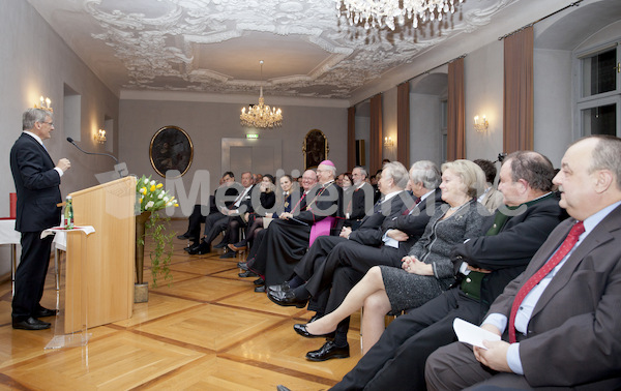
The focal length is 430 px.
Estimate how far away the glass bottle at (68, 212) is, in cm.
324.0
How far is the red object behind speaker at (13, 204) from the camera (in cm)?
456.2
